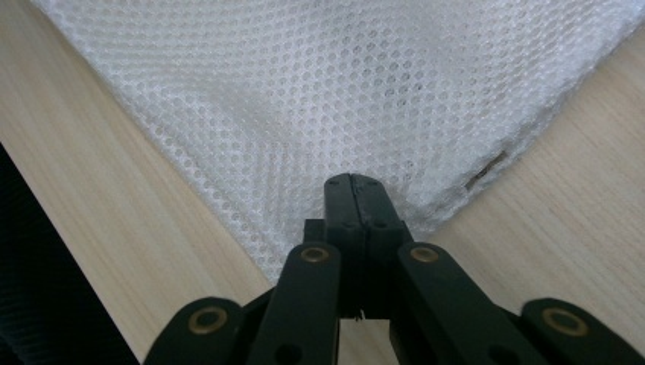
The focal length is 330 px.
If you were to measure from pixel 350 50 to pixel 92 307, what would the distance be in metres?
0.142

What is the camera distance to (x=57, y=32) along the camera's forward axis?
0.144 m

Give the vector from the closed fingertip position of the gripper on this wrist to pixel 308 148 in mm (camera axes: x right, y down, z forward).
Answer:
(-14, -18, 3)

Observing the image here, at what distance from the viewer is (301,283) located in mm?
59

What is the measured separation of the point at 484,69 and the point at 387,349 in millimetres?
100

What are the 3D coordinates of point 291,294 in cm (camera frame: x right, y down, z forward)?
(-0.5, 1.9, 5.7)

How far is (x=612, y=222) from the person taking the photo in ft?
0.333

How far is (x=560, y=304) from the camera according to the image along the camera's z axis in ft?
0.184

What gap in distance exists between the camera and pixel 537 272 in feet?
0.341

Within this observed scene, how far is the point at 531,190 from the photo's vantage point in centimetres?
10.6

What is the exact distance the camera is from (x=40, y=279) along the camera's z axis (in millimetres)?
133

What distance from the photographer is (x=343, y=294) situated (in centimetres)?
7.5

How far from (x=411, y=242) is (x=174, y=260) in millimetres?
94

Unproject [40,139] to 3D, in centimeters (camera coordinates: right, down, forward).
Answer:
(-12.0, -1.8, 14.0)

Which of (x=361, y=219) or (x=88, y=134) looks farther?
(x=88, y=134)

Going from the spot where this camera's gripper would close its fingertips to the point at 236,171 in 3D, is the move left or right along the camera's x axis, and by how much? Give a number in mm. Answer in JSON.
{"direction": "left", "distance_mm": 40}

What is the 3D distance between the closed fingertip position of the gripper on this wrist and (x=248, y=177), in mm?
37

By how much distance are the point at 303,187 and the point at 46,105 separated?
0.410 ft

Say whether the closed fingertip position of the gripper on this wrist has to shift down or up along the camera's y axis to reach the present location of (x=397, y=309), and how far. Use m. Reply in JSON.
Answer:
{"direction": "down", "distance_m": 0.021}

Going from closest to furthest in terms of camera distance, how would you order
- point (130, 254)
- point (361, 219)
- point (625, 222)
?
point (361, 219) → point (625, 222) → point (130, 254)

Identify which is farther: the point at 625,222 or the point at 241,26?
the point at 241,26

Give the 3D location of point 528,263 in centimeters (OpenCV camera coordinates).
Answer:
(6.6, 2.6, 10.4)

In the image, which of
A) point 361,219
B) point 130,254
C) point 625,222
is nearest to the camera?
point 361,219

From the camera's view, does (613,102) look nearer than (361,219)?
No

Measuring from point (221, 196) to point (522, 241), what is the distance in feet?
0.341

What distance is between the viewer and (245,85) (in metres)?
0.126
